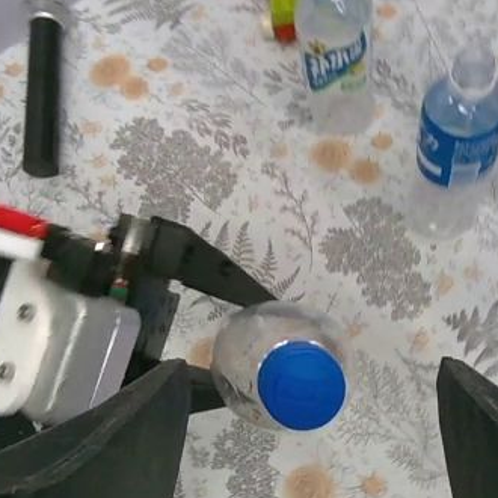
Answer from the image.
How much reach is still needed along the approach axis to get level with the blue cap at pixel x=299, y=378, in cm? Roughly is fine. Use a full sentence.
Measured along the approach axis, the fingertips are short of the blue cap at pixel x=299, y=378 by 3 cm.
